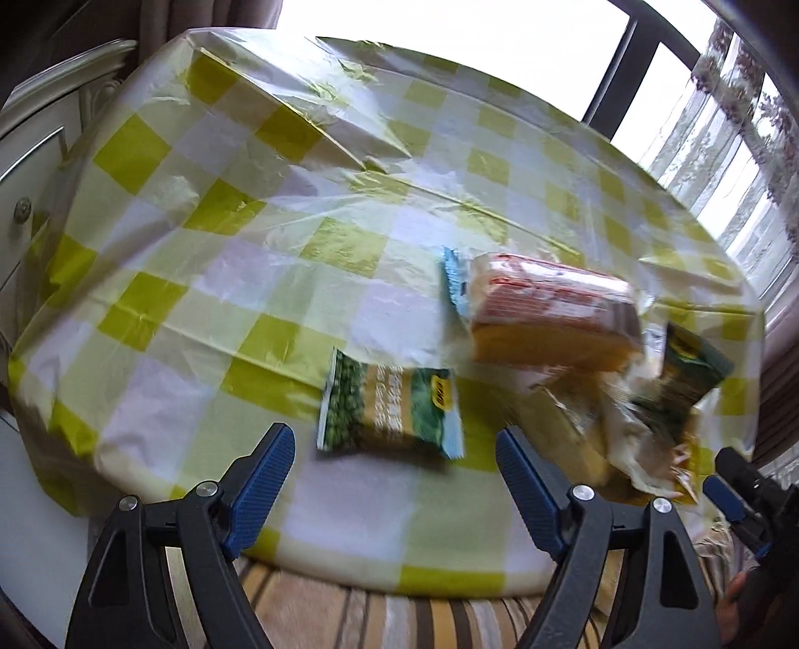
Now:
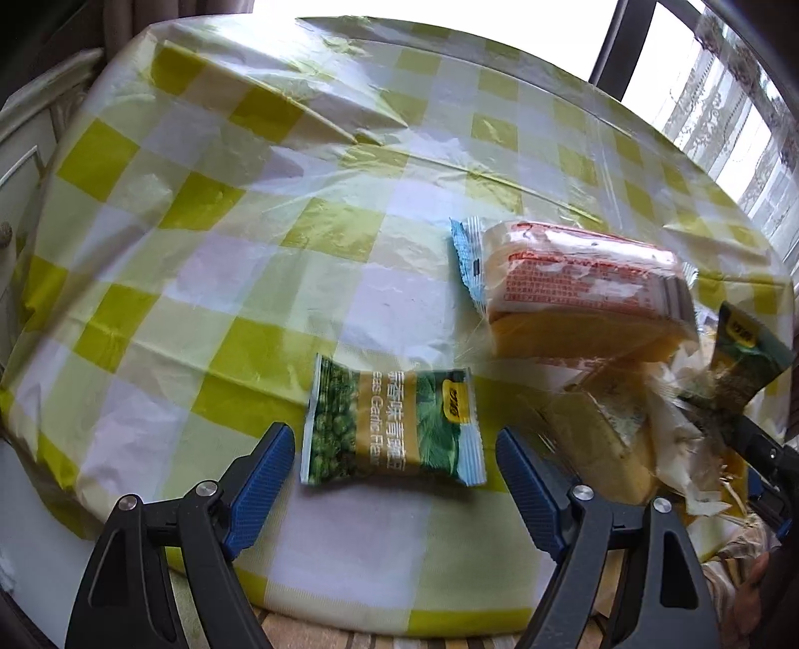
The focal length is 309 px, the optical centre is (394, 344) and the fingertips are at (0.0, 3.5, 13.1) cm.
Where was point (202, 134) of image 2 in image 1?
[230, 145]
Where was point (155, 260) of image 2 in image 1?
[181, 256]
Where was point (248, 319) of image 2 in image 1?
[272, 316]
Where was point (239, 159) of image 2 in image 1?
[261, 172]
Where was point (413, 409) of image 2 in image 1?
[408, 396]
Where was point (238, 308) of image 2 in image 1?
[263, 306]
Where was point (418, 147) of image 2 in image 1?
[419, 177]
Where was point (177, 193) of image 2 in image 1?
[202, 197]
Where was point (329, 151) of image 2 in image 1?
[341, 174]
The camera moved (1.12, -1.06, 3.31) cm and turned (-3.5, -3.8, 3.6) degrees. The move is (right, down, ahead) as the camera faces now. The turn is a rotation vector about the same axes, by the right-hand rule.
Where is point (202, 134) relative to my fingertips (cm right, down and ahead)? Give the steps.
Match in image 1: (230, 145)
Lens distortion: too large to triangulate
Estimated depth ≈ 17.3 cm
Right of the camera ≈ -15.8 cm
Down from the camera ≈ -17.3 cm
Offset = (right, down, depth) - fingertips = (-15.8, -17.3, 17.3) - (0.0, 3.5, 13.1) = (-15.8, -20.8, 4.2) cm
Is that point where the fingertips would close? no
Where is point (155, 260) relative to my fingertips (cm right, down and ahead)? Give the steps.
Match in image 1: (181, 256)
Lens distortion: too large to triangulate
Estimated depth ≈ 15.3 cm
Right of the camera ≈ -15.8 cm
Down from the camera ≈ -5.5 cm
Offset = (right, down, depth) - fingertips = (-15.8, -5.5, 15.3) - (0.0, 3.5, 13.1) = (-15.8, -9.0, 2.2) cm
Is that point where the fingertips would close? no
